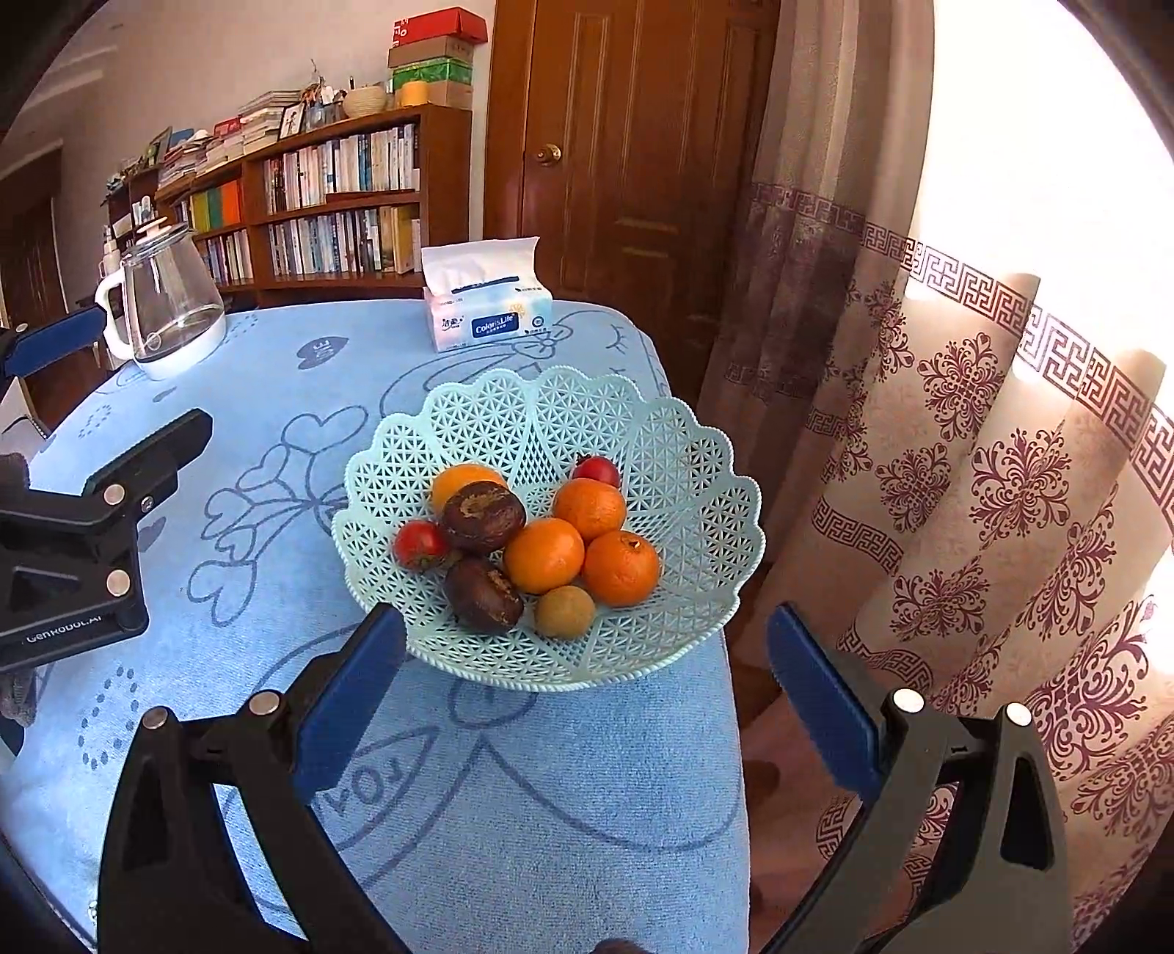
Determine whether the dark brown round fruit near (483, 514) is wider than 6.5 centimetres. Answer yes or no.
no

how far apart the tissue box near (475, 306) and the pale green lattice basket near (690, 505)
29.5 centimetres

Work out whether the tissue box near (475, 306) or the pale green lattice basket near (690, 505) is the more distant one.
the tissue box

